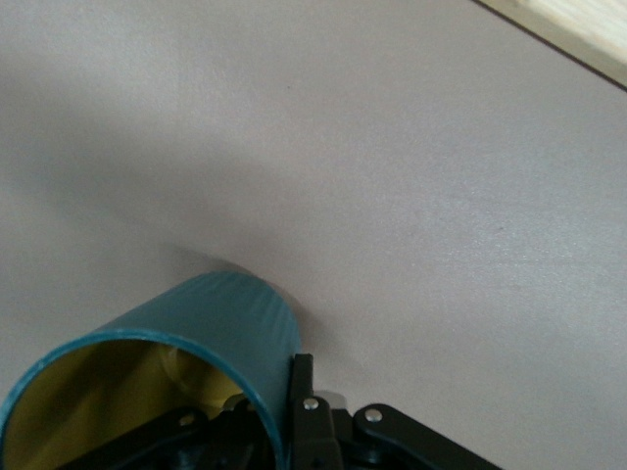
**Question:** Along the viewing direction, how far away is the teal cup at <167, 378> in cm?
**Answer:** 19.1cm

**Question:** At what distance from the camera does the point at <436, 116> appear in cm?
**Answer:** 19.2cm

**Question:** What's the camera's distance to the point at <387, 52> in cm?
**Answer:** 19.0cm

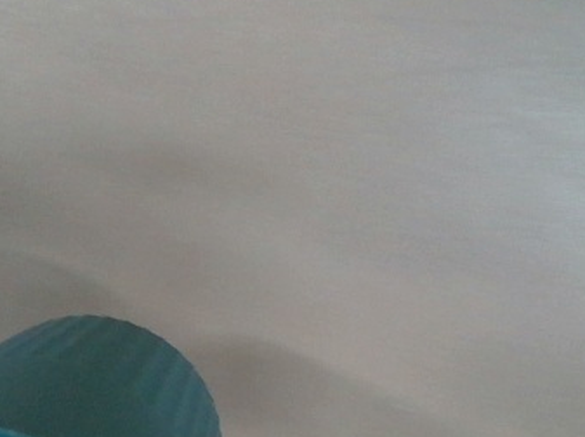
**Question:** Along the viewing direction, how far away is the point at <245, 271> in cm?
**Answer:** 25.7cm

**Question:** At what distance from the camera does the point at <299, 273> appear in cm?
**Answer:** 25.6cm

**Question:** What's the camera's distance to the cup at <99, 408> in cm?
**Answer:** 12.6cm

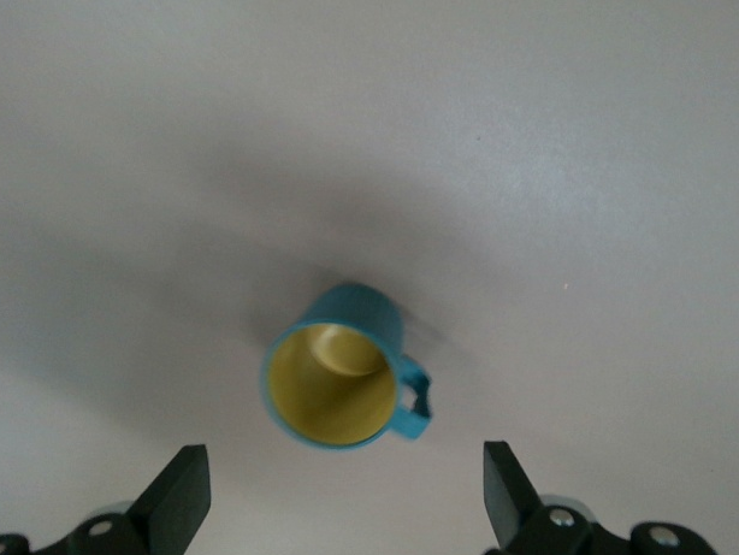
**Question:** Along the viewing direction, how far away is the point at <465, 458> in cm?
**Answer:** 36.1cm

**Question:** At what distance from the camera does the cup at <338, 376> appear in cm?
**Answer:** 35.0cm

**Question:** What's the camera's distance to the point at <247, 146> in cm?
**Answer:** 32.9cm

